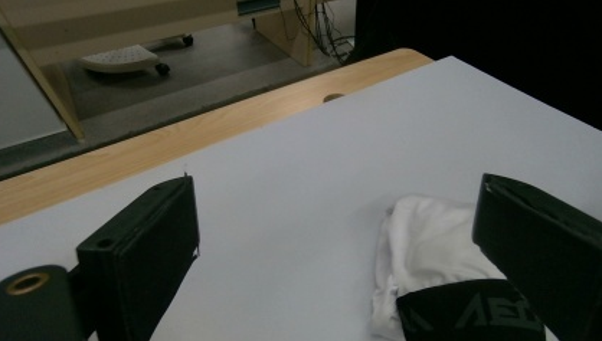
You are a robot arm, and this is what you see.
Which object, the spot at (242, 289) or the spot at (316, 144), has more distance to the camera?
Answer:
the spot at (316, 144)
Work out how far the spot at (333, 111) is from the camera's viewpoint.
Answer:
45.0 cm
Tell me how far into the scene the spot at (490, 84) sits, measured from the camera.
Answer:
51.0 cm
